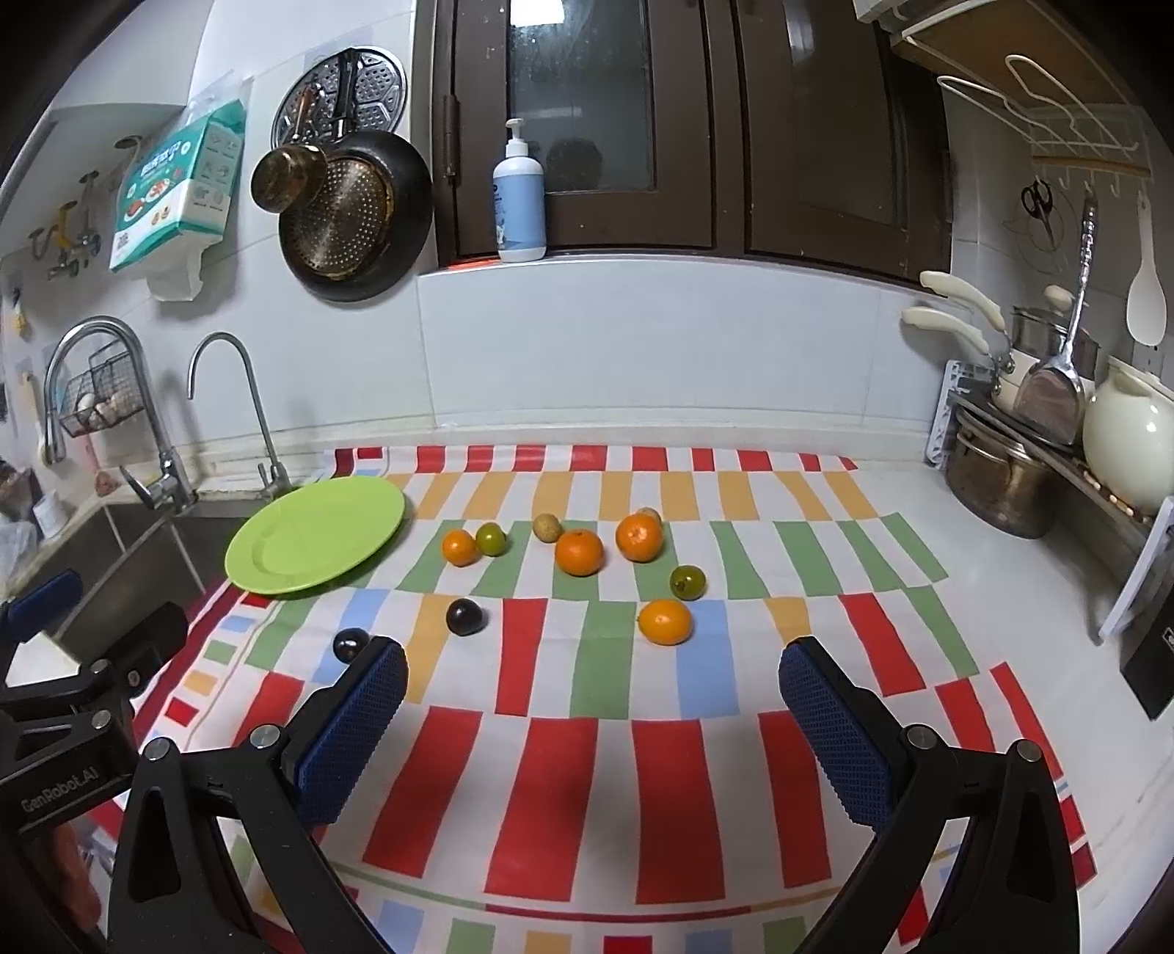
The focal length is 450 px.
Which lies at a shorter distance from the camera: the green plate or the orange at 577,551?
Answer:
the orange
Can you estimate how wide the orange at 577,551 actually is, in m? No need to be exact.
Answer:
0.04 meters
